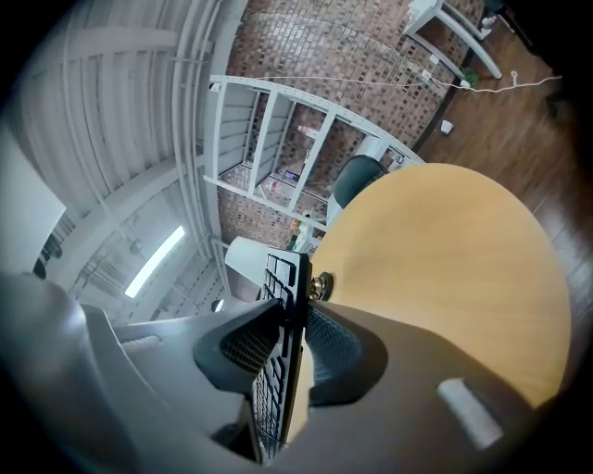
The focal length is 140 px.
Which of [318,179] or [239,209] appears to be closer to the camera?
[318,179]

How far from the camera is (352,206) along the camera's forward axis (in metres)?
0.559

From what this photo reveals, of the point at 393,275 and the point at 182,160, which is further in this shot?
the point at 182,160

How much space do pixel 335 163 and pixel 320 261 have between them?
1337 mm

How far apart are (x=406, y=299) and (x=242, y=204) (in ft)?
7.744

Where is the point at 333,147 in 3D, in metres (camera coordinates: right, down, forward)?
(0.433, -0.933, 1.406)

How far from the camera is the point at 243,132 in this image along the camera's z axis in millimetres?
1470

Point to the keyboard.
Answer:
(283, 277)

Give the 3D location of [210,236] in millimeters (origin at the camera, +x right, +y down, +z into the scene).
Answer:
(-1953, 140, 2976)

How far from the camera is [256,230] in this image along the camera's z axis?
8.400 ft

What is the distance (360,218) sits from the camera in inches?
17.73

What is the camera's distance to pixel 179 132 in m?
1.188

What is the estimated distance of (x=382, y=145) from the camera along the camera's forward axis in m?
0.795

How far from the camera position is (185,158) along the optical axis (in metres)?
1.547

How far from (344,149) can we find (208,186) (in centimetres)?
216.3

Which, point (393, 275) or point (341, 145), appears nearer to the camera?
point (393, 275)

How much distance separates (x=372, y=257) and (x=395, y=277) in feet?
0.287

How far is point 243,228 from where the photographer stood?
2.597 metres
